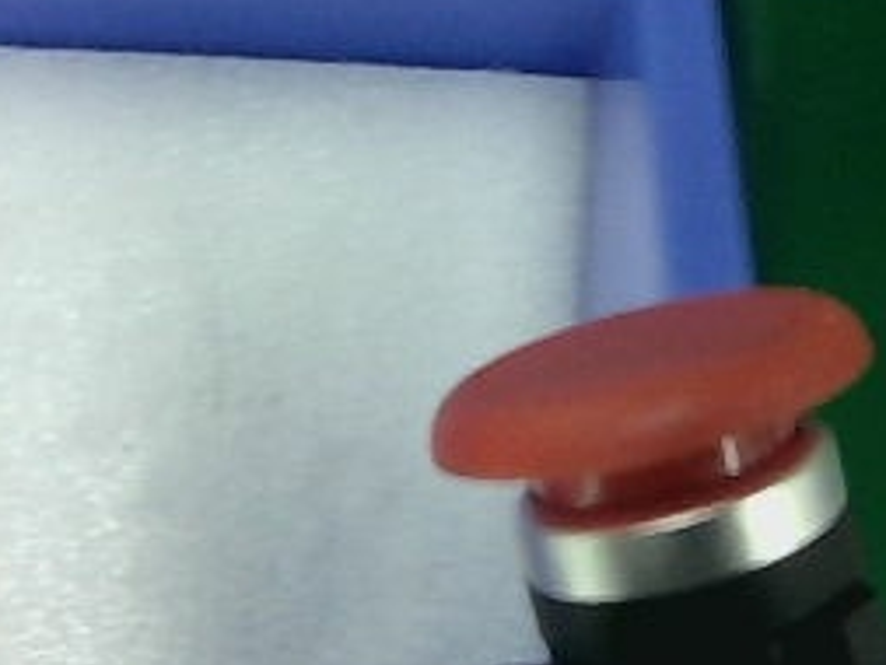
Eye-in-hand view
Prompt: what depth is the red button at
Response: Approximately 13.7 cm.

